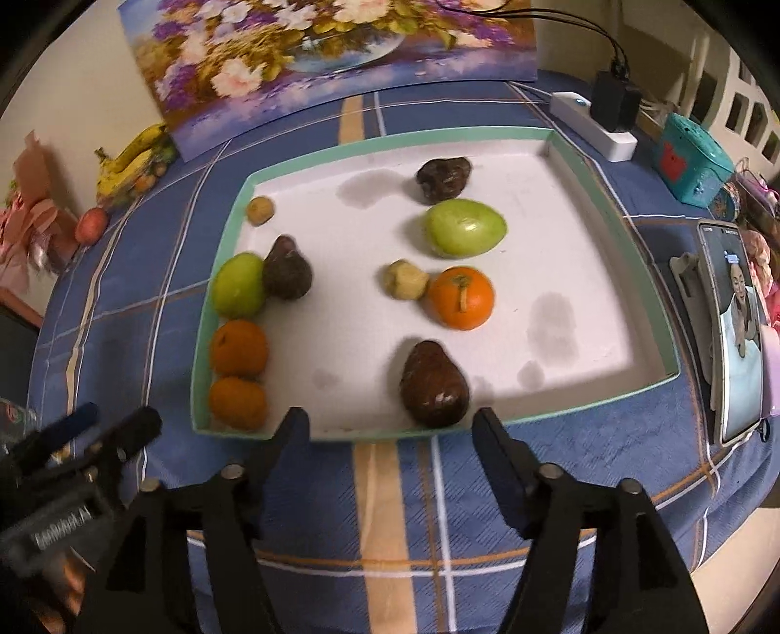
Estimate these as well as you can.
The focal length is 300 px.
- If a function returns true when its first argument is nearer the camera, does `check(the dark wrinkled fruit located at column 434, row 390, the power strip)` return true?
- yes
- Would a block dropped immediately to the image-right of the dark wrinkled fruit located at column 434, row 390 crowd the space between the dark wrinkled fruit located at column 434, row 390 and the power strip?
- yes
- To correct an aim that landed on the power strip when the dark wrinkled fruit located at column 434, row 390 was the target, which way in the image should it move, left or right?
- left
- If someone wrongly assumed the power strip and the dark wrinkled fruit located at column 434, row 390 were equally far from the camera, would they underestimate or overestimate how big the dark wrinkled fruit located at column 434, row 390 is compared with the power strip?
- overestimate
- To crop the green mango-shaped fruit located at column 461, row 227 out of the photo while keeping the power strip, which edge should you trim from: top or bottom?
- bottom
